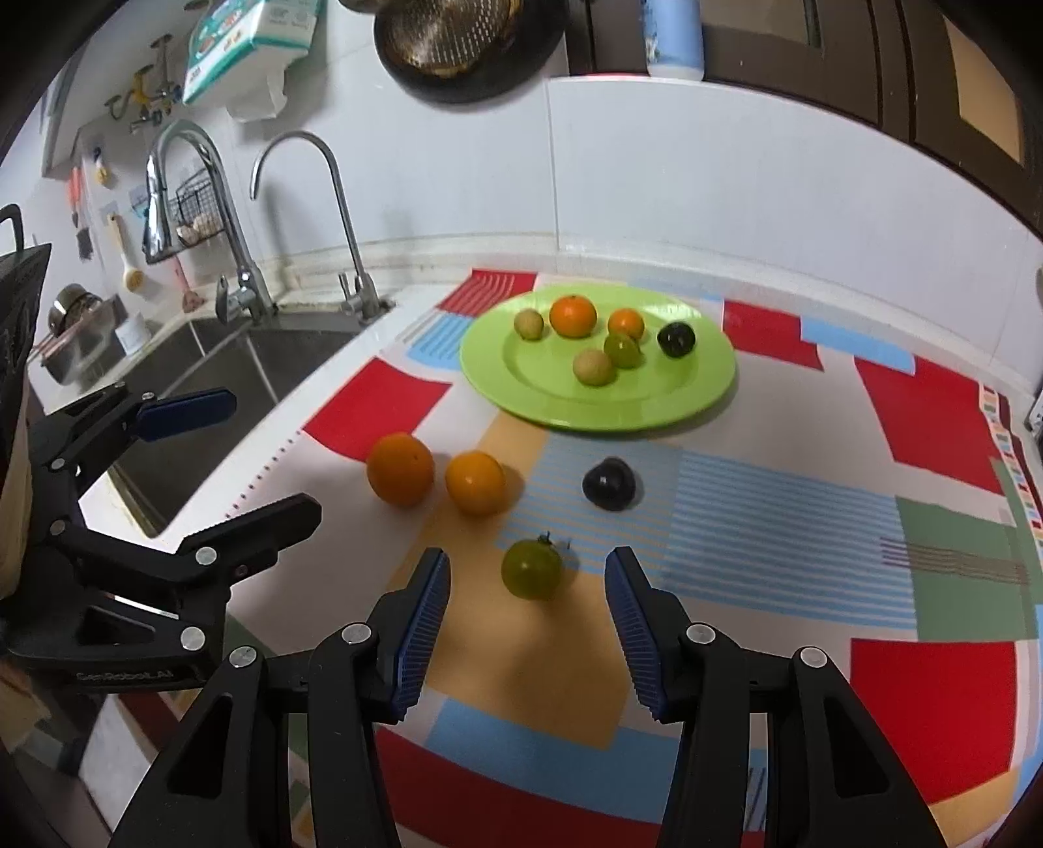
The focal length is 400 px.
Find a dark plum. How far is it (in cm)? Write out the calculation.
Pixel: (611, 484)
Edges: (593, 467), (632, 506)
Span in pixels = sqrt((632 - 593)^2 + (506 - 467)^2) = 55 px
Physical span ≈ 2.9 cm
Distance = focal length * physical span / span in pixels = 400 * 2.9 / 55 = 21.1 cm
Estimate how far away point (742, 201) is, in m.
0.293
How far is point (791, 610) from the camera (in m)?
0.154
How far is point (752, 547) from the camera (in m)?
0.183
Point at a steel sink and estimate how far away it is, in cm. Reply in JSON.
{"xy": [215, 366], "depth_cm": 45.7}
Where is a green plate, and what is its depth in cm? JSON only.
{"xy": [691, 399], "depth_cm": 24.5}
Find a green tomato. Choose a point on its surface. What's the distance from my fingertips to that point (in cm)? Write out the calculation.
Where the fingertips would meet: at (530, 559), depth ≈ 12.9 cm
Green tomato: at (530, 569), depth ≈ 16.5 cm
Ahead = object depth - fingertip depth = 16.5 - 12.9 = 3.6 cm
Right of the fingertips ≈ 0.0 cm
Down from the fingertips ≈ 1.5 cm
Straight-line distance = sqrt(ahead^2 + right^2 + down^2) = sqrt(3.6^2 + 0.0^2 + 1.5^2) = 3.9 cm
